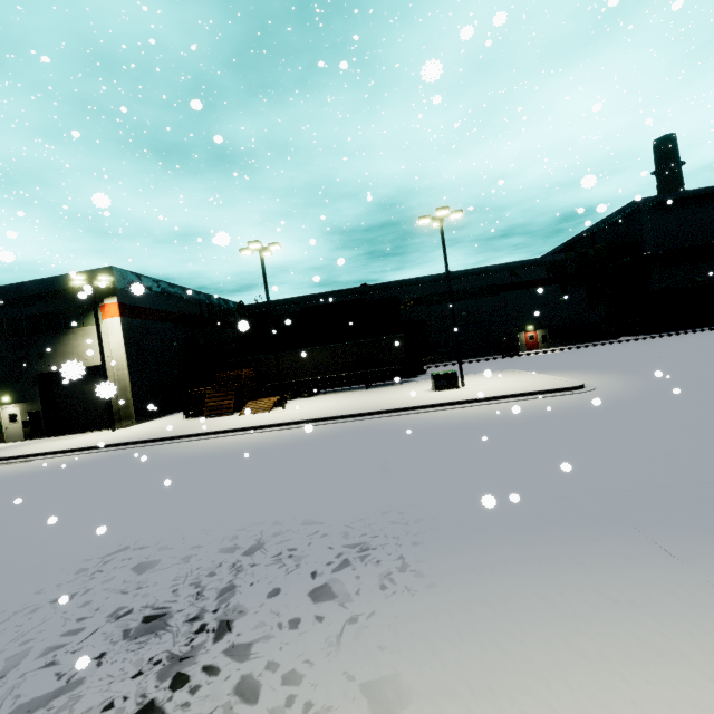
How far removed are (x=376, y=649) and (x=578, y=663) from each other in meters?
1.86

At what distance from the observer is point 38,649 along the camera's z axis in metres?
4.37

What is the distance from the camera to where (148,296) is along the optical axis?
2786 centimetres

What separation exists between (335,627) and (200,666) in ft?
4.75

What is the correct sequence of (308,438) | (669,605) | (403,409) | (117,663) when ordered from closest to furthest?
(669,605)
(117,663)
(308,438)
(403,409)

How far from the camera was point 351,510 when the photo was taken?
7.00 metres

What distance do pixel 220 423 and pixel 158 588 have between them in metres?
15.0

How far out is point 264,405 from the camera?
22016 mm

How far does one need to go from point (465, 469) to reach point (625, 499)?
10.1ft

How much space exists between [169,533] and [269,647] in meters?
4.30

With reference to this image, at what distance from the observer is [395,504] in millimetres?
6969

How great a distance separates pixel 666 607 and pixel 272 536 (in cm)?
548

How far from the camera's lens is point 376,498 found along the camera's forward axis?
24.3 ft

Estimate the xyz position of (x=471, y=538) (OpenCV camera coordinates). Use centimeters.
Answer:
(175, 277, 545)

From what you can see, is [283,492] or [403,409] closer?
[283,492]

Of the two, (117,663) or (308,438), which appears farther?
(308,438)

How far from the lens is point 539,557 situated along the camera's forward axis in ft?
15.6

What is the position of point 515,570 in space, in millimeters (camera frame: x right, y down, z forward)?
(2032, 2730, 4562)

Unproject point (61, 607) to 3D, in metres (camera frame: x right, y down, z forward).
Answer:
(-4.27, 3.63, 5.17)

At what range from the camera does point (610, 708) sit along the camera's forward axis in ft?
9.15

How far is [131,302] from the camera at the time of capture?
25.8 m

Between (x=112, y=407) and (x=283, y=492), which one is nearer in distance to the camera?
(x=283, y=492)

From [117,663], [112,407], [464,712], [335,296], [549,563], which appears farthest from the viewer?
[335,296]
